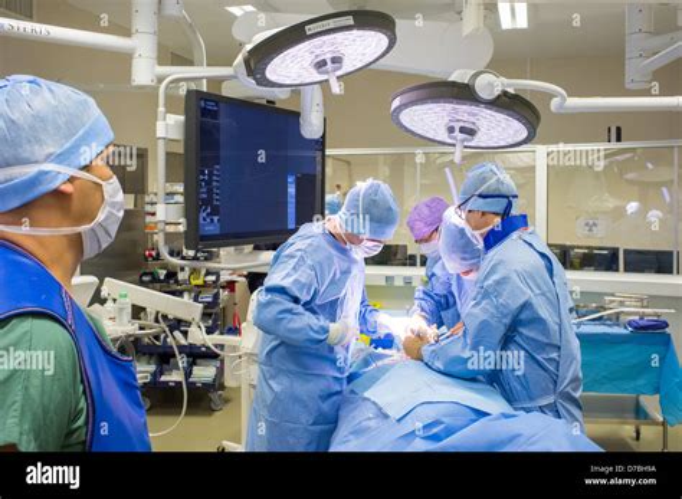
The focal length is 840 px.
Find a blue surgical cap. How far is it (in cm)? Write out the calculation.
Location: (458, 245)
Endpoints: (446, 212), (466, 271)
Size in pixels = sqrt((466 - 446)^2 + (271 - 212)^2) = 62 px
Physical size: about 28.3 cm
Depth = focal length * physical size / size in pixels = 840 * 28.3 / 62 = 383.4 cm
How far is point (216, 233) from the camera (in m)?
3.26
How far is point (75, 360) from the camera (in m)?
2.28
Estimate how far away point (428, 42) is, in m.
3.25
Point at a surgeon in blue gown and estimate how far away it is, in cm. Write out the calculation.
Location: (315, 321)
Endpoints: (272, 450), (361, 183)
Size in pixels = sqrt((361 - 272)^2 + (450 - 183)^2) = 281 px
Physical size: about 118.5 cm
Depth = focal length * physical size / size in pixels = 840 * 118.5 / 281 = 354.2 cm
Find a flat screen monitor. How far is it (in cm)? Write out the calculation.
Location: (248, 173)
Endpoints: (213, 94), (276, 242)
Size in pixels = sqrt((276 - 213)^2 + (242 - 94)^2) = 161 px
Physical size: about 64.6 cm
Depth = focal length * physical size / size in pixels = 840 * 64.6 / 161 = 337.0 cm
